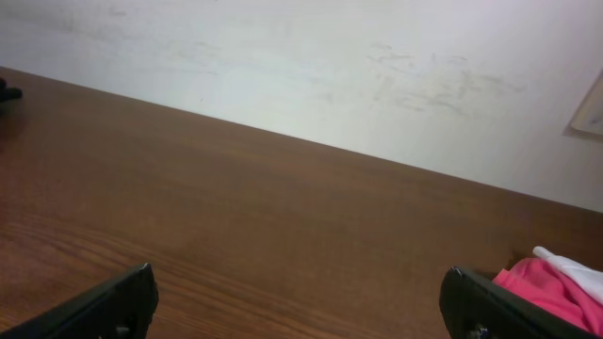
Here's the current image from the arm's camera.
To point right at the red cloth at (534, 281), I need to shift 270 mm to the right and 191 mm down.
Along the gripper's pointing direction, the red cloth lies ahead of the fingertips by 194 mm.
